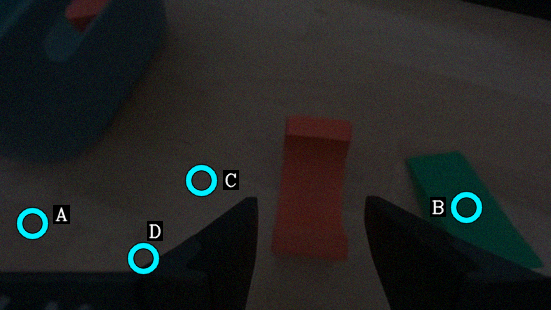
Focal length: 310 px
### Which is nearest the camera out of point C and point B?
Point B

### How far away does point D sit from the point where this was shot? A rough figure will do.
14 centimeters

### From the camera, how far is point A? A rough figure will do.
15 centimeters

